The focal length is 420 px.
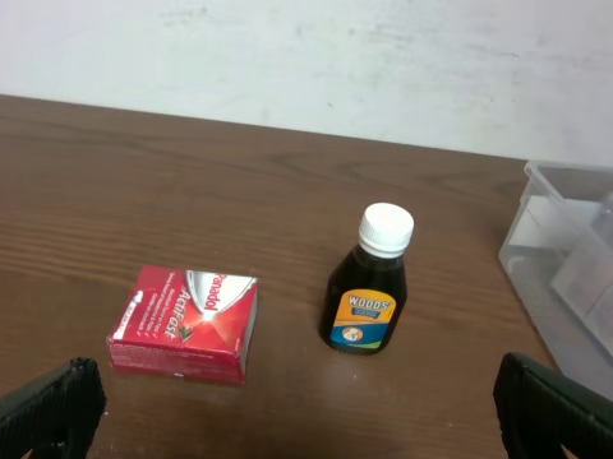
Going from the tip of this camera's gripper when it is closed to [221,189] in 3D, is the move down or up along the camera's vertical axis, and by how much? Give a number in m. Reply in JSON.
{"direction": "up", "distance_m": 0.079}

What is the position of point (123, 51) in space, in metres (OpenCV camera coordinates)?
(-0.249, -0.241, 0.549)

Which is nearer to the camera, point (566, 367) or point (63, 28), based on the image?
point (566, 367)

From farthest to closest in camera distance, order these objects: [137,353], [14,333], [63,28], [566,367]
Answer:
[63,28], [566,367], [14,333], [137,353]

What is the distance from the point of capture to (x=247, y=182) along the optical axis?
47.5cm

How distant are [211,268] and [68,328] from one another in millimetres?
117

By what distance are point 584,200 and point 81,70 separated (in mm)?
636

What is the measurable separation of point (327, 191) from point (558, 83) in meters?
0.35

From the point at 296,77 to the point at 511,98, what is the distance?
0.29m

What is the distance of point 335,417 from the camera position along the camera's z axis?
0.857 feet

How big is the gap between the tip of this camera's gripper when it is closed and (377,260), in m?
0.16

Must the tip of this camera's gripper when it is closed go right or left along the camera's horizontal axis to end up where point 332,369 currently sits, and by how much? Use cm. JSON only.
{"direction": "right", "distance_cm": 2.3}

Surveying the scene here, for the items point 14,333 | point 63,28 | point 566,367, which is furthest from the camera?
point 63,28

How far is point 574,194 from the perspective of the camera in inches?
15.96

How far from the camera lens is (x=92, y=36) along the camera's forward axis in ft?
1.77

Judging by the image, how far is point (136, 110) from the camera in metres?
0.60

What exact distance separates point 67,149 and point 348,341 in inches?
16.25

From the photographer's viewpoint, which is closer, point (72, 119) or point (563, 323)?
point (563, 323)

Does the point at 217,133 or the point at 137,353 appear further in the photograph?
the point at 217,133

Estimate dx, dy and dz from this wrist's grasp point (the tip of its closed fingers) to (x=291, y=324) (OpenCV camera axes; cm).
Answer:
(-0.7, 3.9, 22.1)

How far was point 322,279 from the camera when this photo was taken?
360mm

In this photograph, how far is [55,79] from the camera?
575 millimetres

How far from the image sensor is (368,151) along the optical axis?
0.58 metres

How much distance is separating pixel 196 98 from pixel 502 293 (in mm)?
463

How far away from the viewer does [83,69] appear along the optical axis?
565 mm

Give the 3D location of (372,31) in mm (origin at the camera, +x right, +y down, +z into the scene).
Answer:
(82, -250, 525)

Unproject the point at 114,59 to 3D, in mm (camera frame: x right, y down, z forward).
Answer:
(-265, -234, 557)
